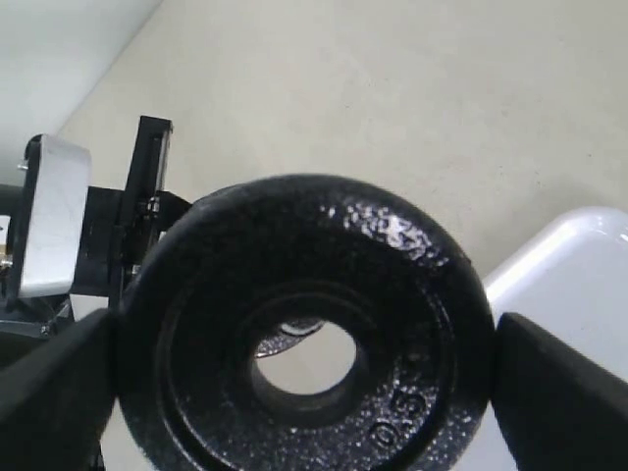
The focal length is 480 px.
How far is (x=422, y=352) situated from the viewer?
0.10 metres

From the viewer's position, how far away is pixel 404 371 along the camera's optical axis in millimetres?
97

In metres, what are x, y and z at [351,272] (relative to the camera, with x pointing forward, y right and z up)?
(0.094, 0.008, -0.011)

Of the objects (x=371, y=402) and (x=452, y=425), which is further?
(x=452, y=425)

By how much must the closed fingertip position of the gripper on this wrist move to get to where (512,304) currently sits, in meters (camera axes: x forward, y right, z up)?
(0.199, 0.132, -0.027)

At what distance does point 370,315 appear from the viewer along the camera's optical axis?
0.10 meters

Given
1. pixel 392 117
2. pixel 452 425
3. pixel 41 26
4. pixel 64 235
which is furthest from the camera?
pixel 41 26

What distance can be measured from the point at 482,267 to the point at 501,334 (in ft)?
0.84

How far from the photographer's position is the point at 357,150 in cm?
45.3

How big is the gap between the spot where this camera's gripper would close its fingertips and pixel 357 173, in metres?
0.33

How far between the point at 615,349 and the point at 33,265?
305mm

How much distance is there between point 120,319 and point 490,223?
0.30m

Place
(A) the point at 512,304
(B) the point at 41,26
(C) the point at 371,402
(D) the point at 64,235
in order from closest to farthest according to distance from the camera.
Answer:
1. (C) the point at 371,402
2. (D) the point at 64,235
3. (A) the point at 512,304
4. (B) the point at 41,26

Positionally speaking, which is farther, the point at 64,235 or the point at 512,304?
the point at 512,304

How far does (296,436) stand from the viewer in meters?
0.07

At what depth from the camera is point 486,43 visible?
411 millimetres

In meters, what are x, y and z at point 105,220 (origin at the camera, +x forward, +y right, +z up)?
(0.271, -0.115, -0.003)

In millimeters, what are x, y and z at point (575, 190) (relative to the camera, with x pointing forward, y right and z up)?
(324, 174, 16)

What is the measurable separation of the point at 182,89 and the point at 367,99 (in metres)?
0.33

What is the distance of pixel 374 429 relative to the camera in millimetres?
70

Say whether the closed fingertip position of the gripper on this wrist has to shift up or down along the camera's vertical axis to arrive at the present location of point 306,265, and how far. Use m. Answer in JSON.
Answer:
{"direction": "up", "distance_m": 0.022}

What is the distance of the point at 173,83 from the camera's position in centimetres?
71.5

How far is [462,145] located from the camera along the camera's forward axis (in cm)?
38.8

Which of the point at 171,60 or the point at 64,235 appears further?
the point at 171,60

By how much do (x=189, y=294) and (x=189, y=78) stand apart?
25.69 inches

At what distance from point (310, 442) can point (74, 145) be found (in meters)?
0.20

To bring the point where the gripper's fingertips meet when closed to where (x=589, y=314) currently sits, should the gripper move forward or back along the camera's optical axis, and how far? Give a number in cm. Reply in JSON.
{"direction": "forward", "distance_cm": 17.2}
